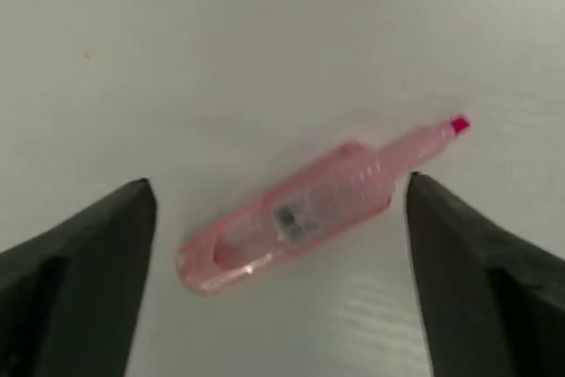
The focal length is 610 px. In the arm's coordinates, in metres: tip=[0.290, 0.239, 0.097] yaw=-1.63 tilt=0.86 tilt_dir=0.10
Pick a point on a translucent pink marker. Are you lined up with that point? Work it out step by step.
Translucent pink marker: pixel (345, 189)
Where the gripper would land if lowered straight down: (322, 160)
Gap right in the image ≈ 0.008 m
Gap up in the image ≈ -0.011 m
Image right, in the arm's axes = (cos(yaw), sin(yaw)) = (cos(-1.63), sin(-1.63)) = (-0.059, -0.998)
Image up, in the arm's axes = (-sin(yaw), cos(yaw)) = (0.998, -0.059)
Move = gap right · image right + gap up · image up = 0.008 · (-0.059, -0.998) + (-0.011) · (0.998, -0.059) = (-0.011, -0.007) m
New position = tip + move = (0.290, 0.239) + (-0.011, -0.007) = (0.279, 0.232) m
Length of the move = √((-0.011)² + (-0.007)²) = 0.013 m
Lined up (within 0.02 m)? 0.013 < 0.02, so yes
